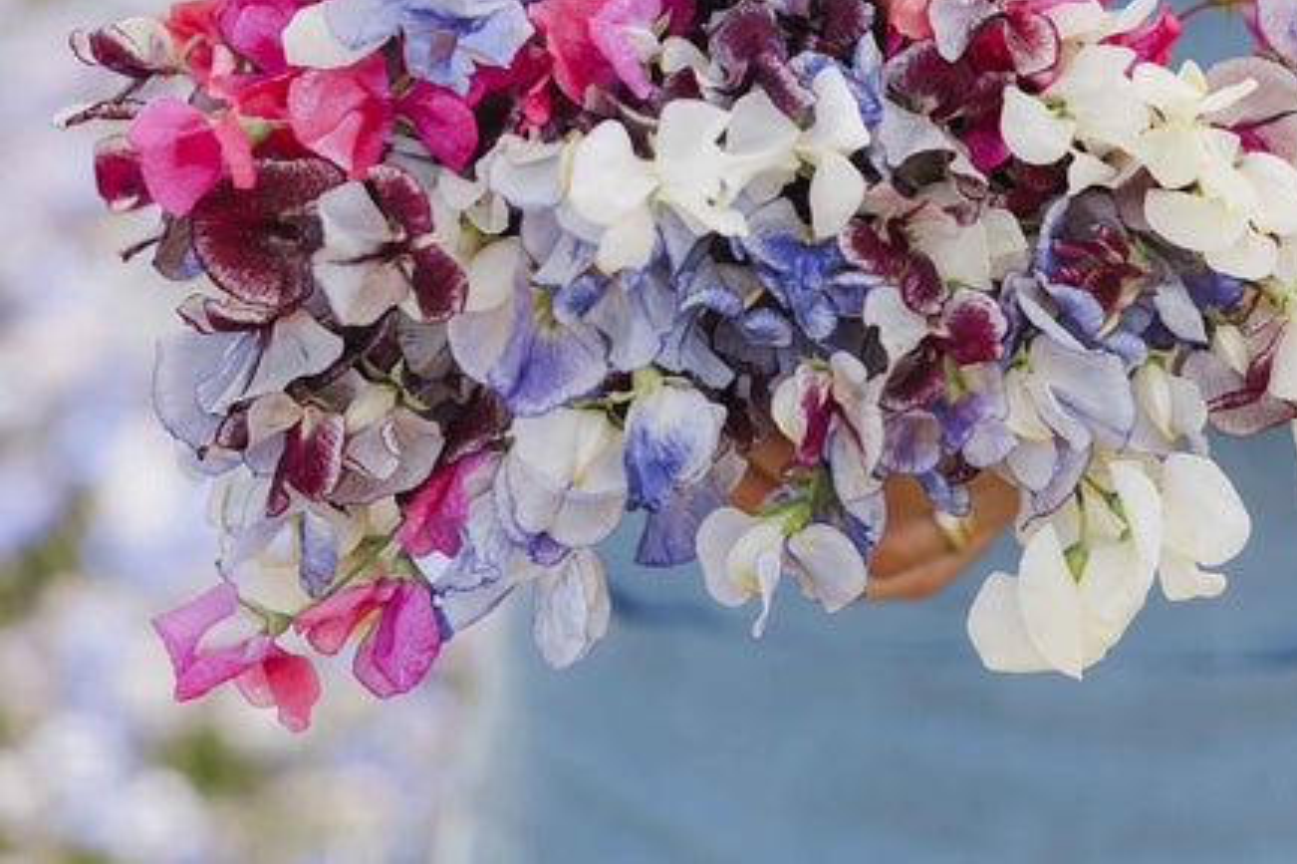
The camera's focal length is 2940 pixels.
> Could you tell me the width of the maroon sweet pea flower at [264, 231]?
3.3 cm.
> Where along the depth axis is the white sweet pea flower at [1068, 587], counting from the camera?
63.2 cm.
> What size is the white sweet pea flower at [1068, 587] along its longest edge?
5.2 cm.
